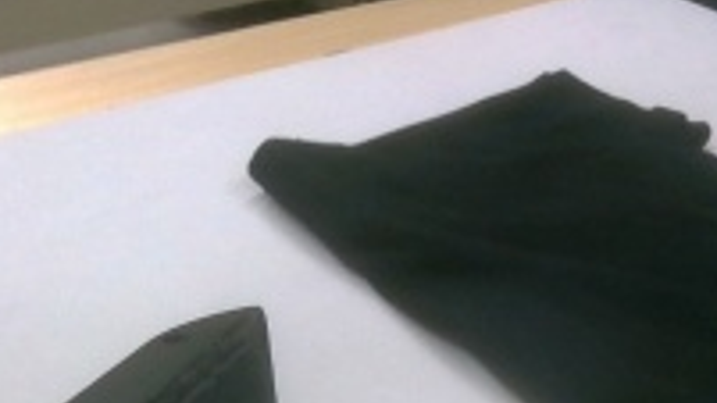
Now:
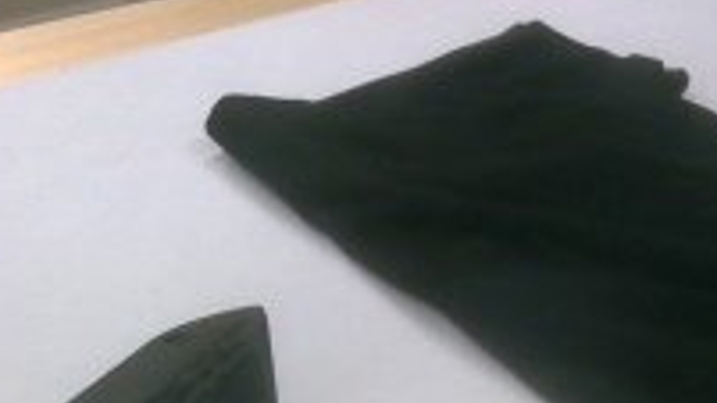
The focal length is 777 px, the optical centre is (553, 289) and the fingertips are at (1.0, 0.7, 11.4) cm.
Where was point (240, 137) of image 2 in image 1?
[281, 179]
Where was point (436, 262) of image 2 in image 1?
[470, 307]
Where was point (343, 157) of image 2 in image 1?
[379, 202]
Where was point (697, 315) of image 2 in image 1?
[716, 363]
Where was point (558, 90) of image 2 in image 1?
[584, 140]
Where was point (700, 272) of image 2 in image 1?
out of view
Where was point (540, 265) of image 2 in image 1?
[567, 312]
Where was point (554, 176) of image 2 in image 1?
[581, 225]
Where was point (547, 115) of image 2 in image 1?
[574, 165]
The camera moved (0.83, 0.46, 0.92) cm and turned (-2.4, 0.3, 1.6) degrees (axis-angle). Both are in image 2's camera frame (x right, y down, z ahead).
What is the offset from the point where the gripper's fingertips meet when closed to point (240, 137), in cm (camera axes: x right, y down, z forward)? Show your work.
In image 1: (281, 179)
Lens distortion: small
Without the rotation = (281, 179) rotated by (2.4, -0.3, -1.6) degrees = (271, 153)
Parallax in x = 271 - 240 = 31 px
Pixels from centre = 271 - 553 = -282 px
Depth = (focal length * move right - pixels from centre * move ahead) / parallax = (777 * 0.83 - (-282) * 0.92) / 31 = (644.91 - (-259.44)) / 31 = 904.35 / 31 = 29.2 cm
Right of the camera = (x - centre x) * depth / focal length = (240 - 553) * 29.2 / 777 = -11.8 cm
Down from the camera = (y - centre y) * depth / focal length = (137 - 289) * 29.2 / 777 = -5.7 cm
Offset = (right, down, depth) - fingertips = (-11.8, -5.7, 29.2) - (1.0, 0.7, 11.4) = (-12.8, -6.4, 17.8) cm
Between the fingers? no
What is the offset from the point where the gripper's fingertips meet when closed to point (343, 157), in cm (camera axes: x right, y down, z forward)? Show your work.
In image 1: (379, 202)
Lens distortion: small
Without the rotation = (379, 202) rotated by (2.4, -0.3, -1.6) degrees = (371, 174)
Parallax in x = 371 - 343 = 28 px
Pixels from centre = 371 - 553 = -182 px
Depth = (focal length * move right - pixels from centre * move ahead) / parallax = (777 * 0.83 - (-182) * 0.92) / 28 = (644.91 - (-167.44)) / 28 = 812.35 / 28 = 29.0 cm
Right of the camera = (x - centre x) * depth / focal length = (343 - 553) * 29.0 / 777 = -7.8 cm
Down from the camera = (y - centre y) * depth / focal length = (157 - 289) * 29.0 / 777 = -4.9 cm
Offset = (right, down, depth) - fingertips = (-7.8, -4.9, 29.0) - (1.0, 0.7, 11.4) = (-8.8, -5.6, 17.6) cm
Between the fingers? no
